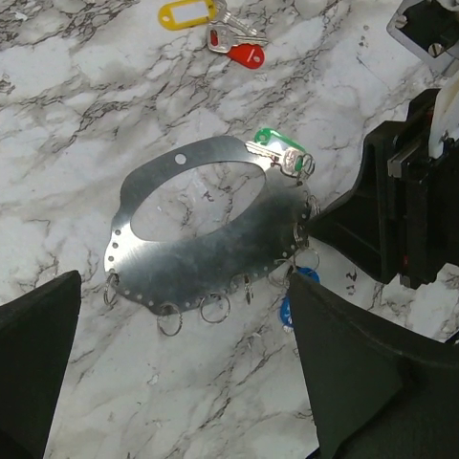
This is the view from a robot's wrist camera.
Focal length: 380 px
finger-to-yellow tag at (180, 14) gap (cm) = 25.2
lateral gap from the fingertips to the red tag at (250, 56) (cm; count right as positive) = 4.8
